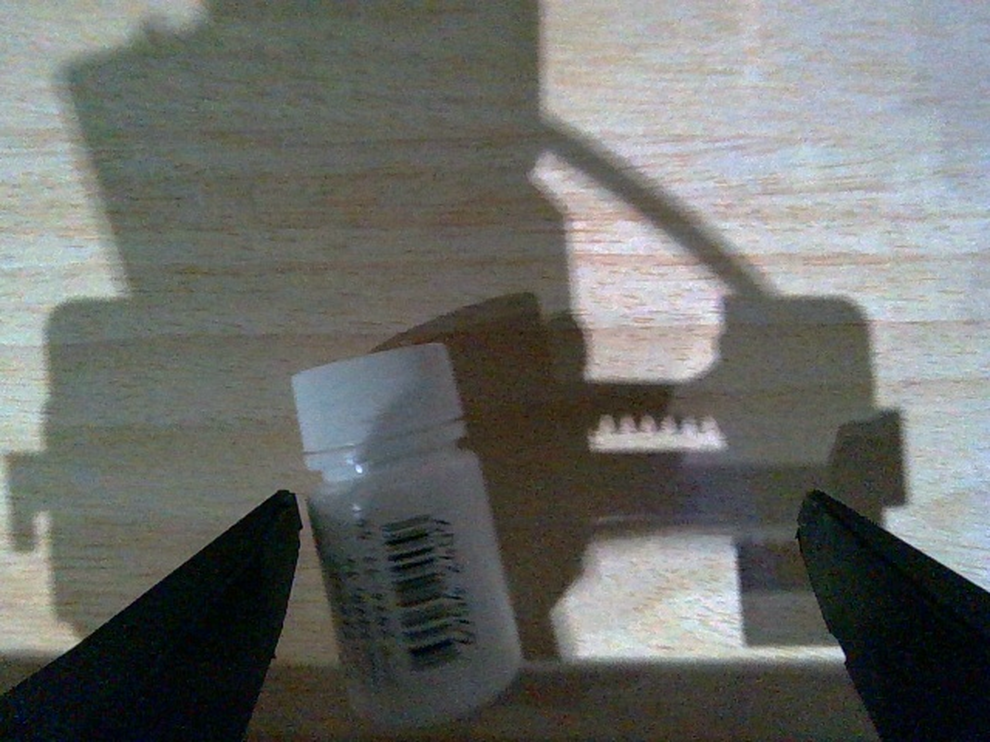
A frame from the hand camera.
Straight-line range from the fingertips to the medicine bottle located at 407,534: 25 mm.
